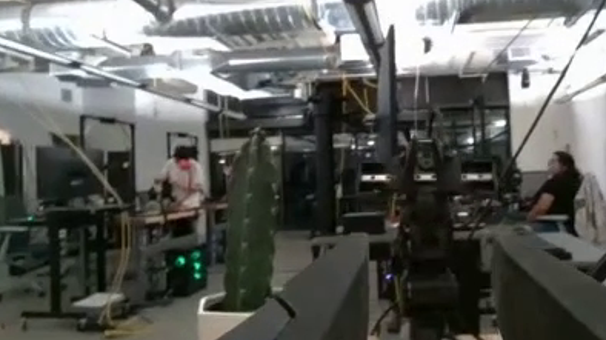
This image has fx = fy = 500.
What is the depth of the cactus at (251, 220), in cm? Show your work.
Real size ≈ 6.5 cm
Edges: (228, 220), (276, 222)
Size in pixels = √((276 − 228)² + (222 − 220)²) = 48 px
Distance from the camera = focal length × real size / size in pixels = 500 × 6.5 / 48 = 67.7 cm
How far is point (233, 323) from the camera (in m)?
0.625
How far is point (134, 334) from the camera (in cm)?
405.5
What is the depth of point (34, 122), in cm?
541.1
